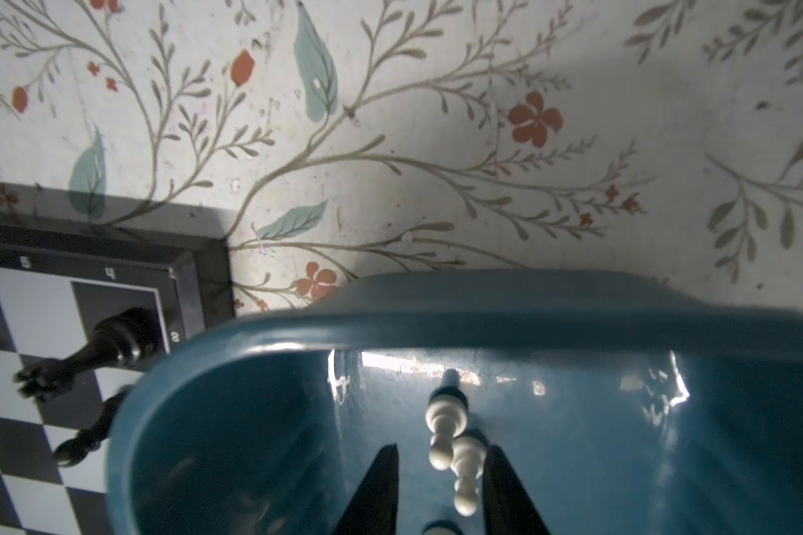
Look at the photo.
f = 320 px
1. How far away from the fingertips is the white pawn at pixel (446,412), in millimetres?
Approximately 26 millimetres.
